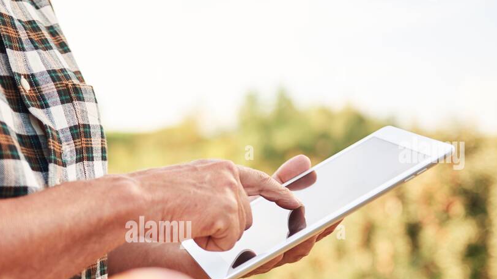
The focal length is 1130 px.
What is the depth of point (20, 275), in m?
0.729
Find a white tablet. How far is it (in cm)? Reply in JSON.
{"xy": [324, 198], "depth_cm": 84.2}
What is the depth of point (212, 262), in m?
0.835
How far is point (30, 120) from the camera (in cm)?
86.7
